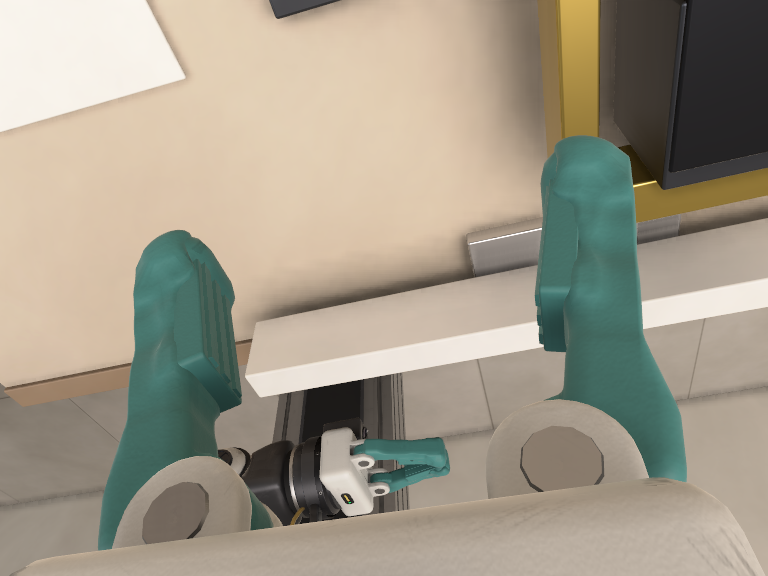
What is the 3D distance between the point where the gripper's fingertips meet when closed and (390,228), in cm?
30.6

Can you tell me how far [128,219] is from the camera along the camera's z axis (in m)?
0.415

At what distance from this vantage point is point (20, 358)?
0.526 meters

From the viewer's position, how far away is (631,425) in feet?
0.218

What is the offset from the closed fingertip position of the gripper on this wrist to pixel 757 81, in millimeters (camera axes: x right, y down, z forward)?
(179, -83, 134)

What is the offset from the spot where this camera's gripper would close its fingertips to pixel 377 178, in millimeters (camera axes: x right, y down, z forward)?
(-3, -65, 272)

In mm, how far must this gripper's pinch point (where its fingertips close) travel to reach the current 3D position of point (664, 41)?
219

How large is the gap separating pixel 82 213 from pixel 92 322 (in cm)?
12.6

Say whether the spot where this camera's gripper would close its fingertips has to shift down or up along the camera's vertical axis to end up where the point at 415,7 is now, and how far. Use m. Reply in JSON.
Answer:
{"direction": "up", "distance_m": 0.150}

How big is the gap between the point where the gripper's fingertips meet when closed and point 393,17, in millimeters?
245

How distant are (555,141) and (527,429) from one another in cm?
27.3

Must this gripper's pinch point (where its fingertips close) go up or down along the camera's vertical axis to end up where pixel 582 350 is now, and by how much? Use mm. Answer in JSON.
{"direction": "down", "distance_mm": 23}

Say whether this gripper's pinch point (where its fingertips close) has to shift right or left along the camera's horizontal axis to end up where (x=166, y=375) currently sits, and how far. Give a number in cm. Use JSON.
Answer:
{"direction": "left", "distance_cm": 3.5}

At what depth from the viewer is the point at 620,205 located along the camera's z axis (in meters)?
0.094

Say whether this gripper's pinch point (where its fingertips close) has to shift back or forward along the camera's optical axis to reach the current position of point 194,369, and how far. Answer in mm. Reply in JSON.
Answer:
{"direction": "back", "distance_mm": 27}

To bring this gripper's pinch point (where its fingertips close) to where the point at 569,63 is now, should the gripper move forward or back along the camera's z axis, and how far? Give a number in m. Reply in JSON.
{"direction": "forward", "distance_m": 0.140}

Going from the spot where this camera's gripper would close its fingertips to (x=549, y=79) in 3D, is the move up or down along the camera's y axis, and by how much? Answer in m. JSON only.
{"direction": "up", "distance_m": 0.098}

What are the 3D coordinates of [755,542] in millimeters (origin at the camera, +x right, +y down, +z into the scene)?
(1086, 744, 1580)

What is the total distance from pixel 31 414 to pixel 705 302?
2.201 metres

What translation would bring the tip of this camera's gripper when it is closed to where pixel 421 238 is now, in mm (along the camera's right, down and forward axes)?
(32, -25, 311)
